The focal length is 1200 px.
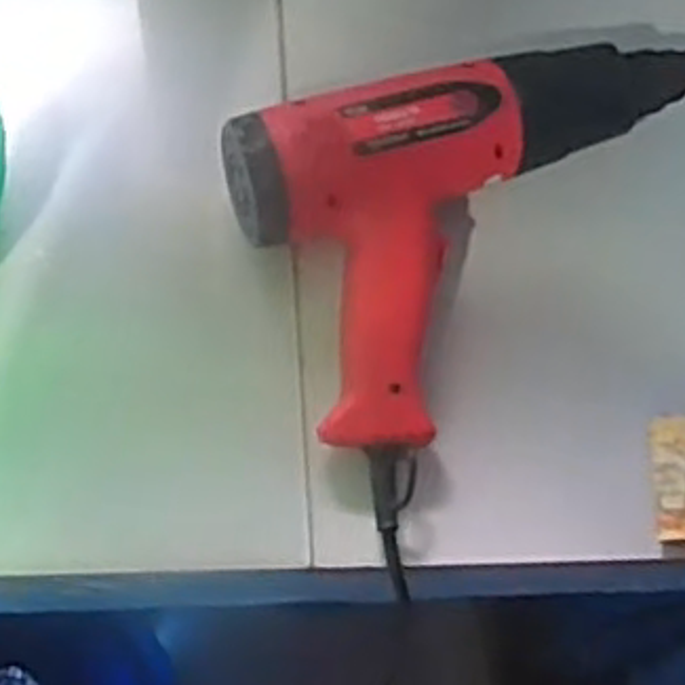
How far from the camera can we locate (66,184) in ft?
2.21

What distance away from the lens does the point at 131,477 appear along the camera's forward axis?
621mm

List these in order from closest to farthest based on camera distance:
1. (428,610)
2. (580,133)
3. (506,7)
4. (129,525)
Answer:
(129,525) → (580,133) → (506,7) → (428,610)

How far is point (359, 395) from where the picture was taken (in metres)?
0.60

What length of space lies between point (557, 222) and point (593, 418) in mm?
118

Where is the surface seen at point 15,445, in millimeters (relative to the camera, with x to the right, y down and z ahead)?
(-173, 54, 620)

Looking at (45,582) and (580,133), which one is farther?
(580,133)

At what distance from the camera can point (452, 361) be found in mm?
660

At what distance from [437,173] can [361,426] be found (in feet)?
0.45

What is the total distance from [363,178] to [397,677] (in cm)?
85.6

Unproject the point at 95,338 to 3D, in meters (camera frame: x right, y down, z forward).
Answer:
(-0.134, -0.002, 0.644)

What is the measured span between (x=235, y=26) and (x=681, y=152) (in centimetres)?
26.7

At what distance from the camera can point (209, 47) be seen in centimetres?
70.3

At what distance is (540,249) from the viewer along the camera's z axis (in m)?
0.70

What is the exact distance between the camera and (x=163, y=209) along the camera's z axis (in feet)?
2.20

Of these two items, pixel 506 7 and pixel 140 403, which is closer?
pixel 140 403

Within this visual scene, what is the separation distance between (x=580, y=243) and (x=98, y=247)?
271mm

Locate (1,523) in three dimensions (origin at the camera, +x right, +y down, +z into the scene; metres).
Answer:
(-0.177, 0.094, 0.603)

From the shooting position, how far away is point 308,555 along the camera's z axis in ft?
1.99

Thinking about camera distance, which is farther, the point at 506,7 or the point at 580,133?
the point at 506,7

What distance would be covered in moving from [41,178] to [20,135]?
1.18 inches

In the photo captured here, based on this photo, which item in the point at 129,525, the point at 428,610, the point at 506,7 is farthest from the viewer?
the point at 428,610

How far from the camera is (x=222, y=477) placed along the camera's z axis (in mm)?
623
